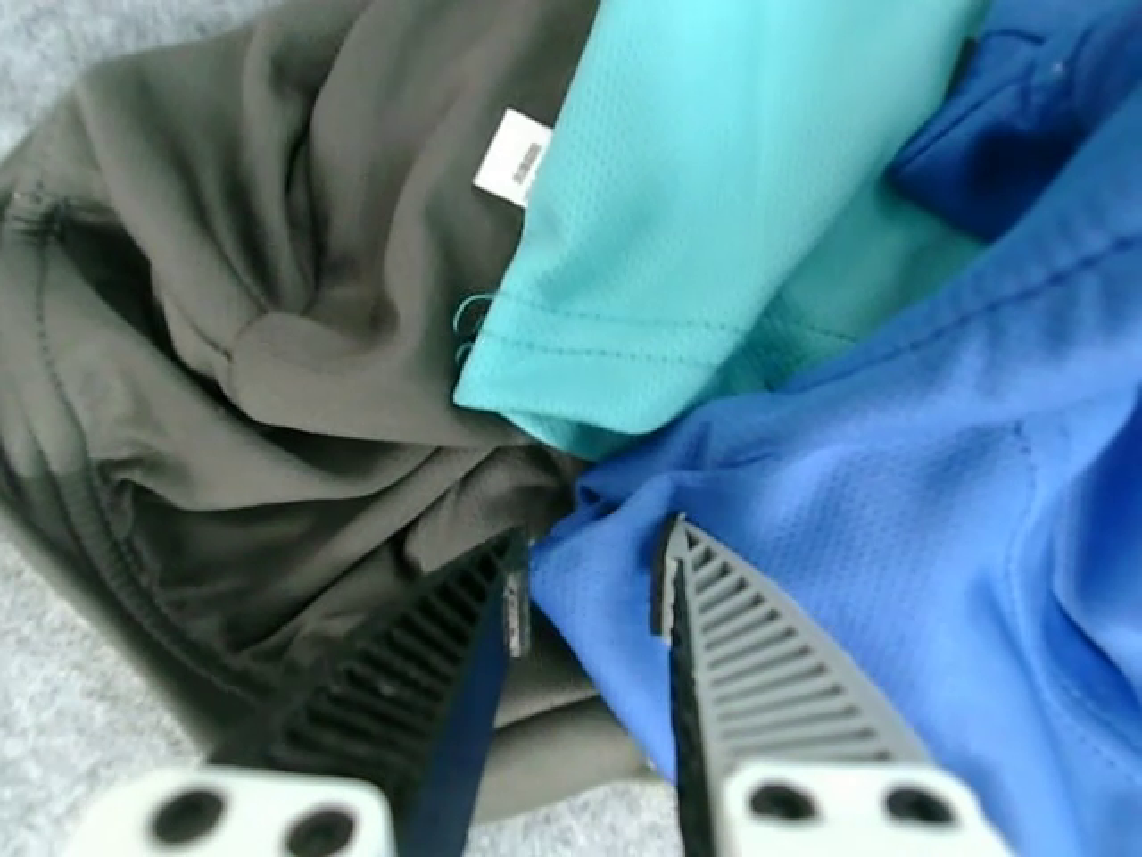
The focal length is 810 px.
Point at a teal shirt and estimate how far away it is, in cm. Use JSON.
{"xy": [714, 195], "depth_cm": 12.3}
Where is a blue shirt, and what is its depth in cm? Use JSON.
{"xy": [926, 538], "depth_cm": 11.9}
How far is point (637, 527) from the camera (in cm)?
12.8
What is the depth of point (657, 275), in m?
0.12
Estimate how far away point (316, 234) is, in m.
0.14
